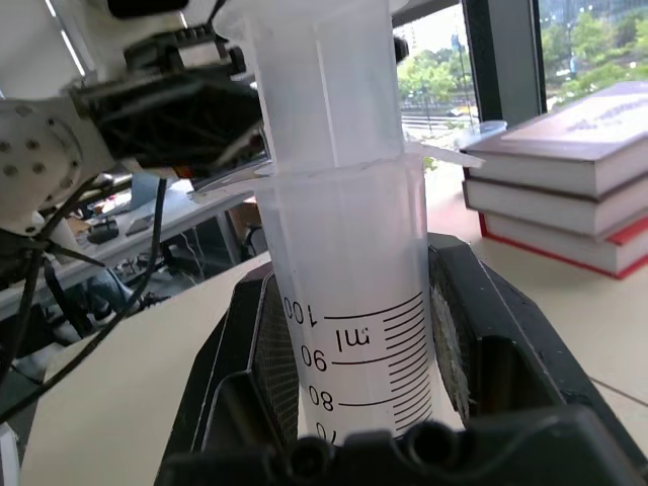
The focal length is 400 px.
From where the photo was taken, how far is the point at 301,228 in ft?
0.242

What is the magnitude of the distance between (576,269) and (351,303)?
40.4cm

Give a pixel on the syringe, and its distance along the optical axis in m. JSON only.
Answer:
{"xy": [344, 253], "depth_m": 0.074}

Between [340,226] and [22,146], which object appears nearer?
[340,226]

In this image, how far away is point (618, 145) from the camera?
342 millimetres

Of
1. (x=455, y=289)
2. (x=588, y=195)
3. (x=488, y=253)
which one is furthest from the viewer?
(x=488, y=253)

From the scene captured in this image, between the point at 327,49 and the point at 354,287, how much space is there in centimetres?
4.3

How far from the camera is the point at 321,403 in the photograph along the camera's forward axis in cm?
8.5

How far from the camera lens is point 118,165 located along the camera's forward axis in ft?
0.755

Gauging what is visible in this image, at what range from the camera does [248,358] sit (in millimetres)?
64

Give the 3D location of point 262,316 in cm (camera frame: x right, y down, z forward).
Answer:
(-1.0, 1.4, 7.5)

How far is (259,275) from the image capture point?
8.6 centimetres

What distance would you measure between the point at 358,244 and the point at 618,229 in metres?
0.389

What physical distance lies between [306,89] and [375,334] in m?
0.048

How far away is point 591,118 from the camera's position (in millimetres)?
427

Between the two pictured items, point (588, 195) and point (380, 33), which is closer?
point (380, 33)

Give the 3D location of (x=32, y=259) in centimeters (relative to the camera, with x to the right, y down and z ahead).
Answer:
(-16.6, 1.0, 23.1)

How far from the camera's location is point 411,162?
7.3 centimetres
